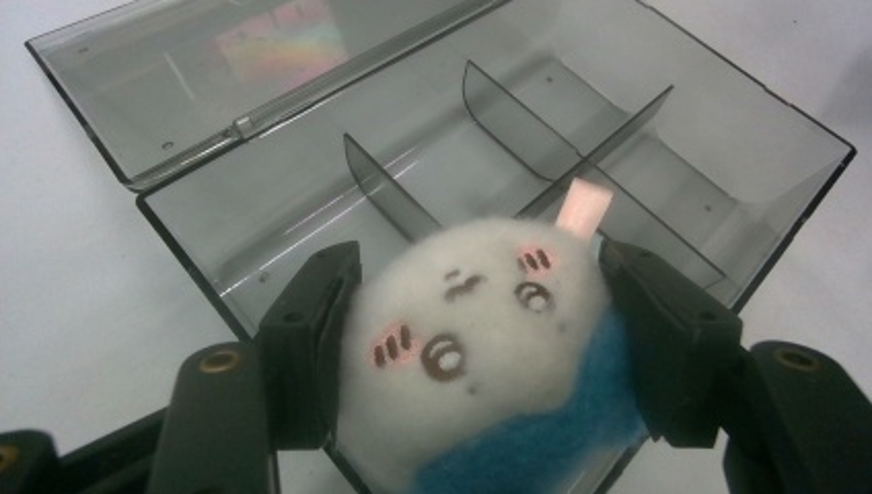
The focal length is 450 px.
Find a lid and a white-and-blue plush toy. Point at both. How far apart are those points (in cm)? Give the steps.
Lid: pixel (179, 75), depth ~ 18.4 cm
White-and-blue plush toy: pixel (486, 394), depth ~ 6.6 cm
Gap across the image ~ 14.7 cm
Depth gap = 18.4 - 6.6 = 11.8 cm
Total distance = sqrt(gap across the image**2 + depth gap**2) = sqrt(14.7**2 + 11.8**2) = 18.9 cm
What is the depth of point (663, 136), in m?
0.20
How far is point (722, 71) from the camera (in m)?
0.16
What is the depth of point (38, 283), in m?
0.14
